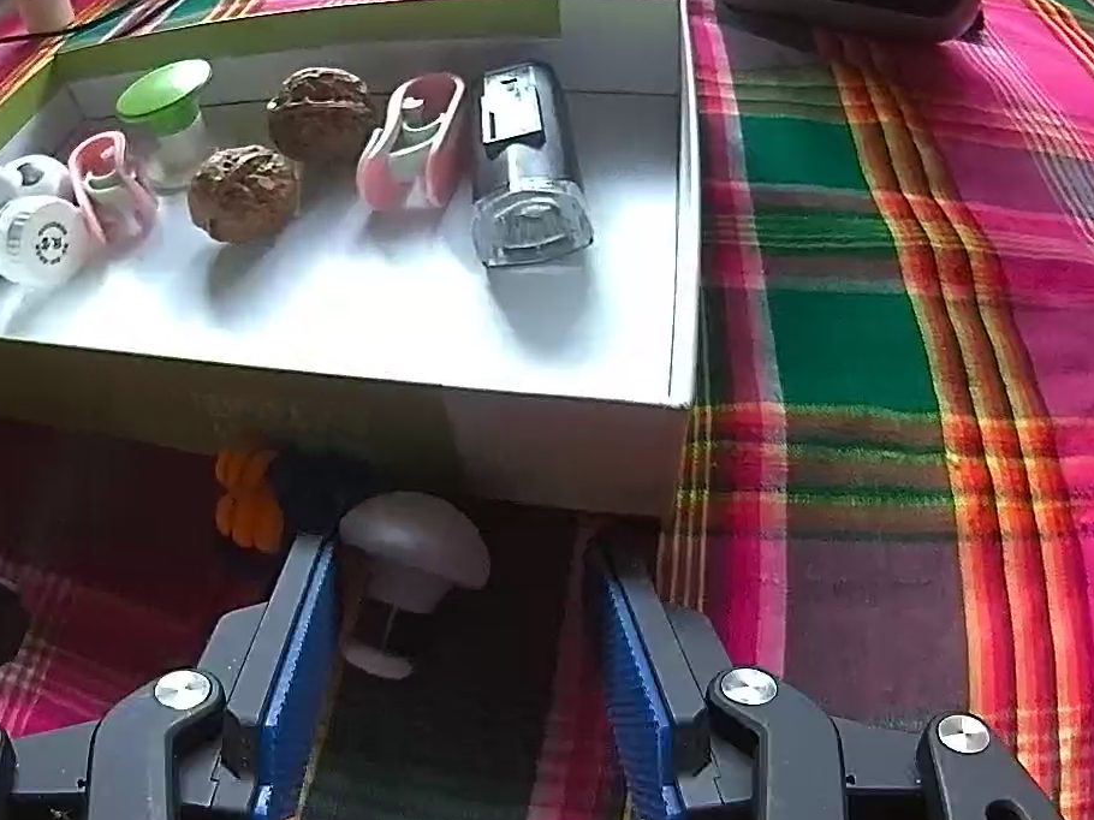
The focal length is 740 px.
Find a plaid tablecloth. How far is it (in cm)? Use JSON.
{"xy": [1004, 326], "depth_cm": 14.4}
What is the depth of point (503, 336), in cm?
16.4
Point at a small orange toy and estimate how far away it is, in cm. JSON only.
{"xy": [241, 494], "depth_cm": 12.9}
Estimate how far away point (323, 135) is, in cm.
19.9
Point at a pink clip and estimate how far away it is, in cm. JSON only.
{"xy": [415, 140], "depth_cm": 19.9}
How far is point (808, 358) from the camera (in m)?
0.148
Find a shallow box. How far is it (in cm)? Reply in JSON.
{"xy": [559, 440], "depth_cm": 11.7}
